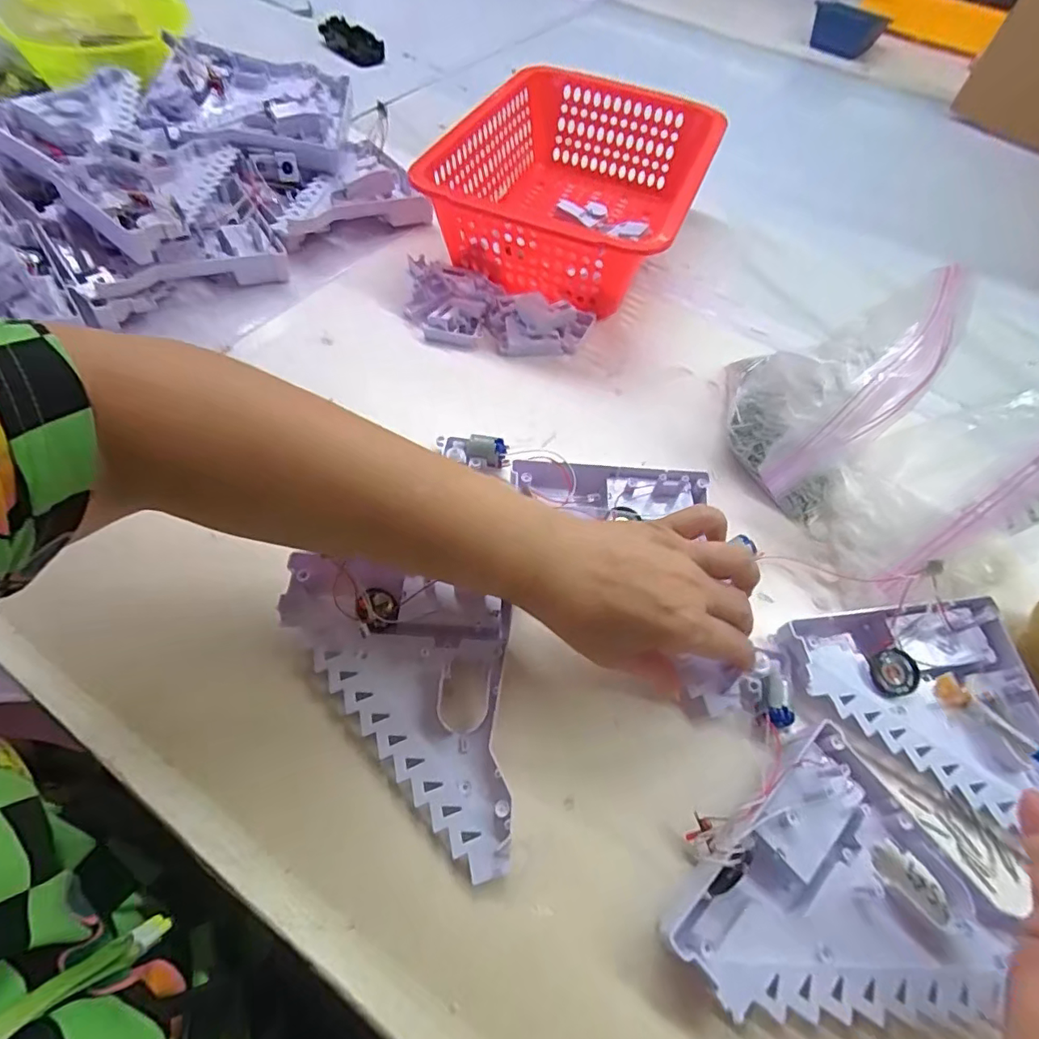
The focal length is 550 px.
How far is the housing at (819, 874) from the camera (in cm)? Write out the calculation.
Edges: (769, 787), (996, 1023)
Real size ≈ 15.3 cm
Apparent size = √((996 − 769)² + (1023 − 787)²) = 327 px
Distance from the camera = focal length × real size / apparent size = 550 × 15.3 / 327 = 25.7 cm
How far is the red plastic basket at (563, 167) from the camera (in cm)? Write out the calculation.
Edges: (441, 135), (674, 242)
Real size ≈ 25.3 cm
Apparent size = √((674 − 441)² + (242 − 135)²) = 256 px
Distance from the camera = focal length × real size / apparent size = 550 × 25.3 / 256 = 54.4 cm
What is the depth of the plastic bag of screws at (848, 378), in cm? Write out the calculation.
Edges: (956, 265), (757, 485)
Real size ≈ 19.9 cm
Apparent size = √((956 − 757)² + (485 − 265)²) = 297 px
Distance from the camera = focal length × real size / apparent size = 550 × 19.9 / 297 = 36.9 cm
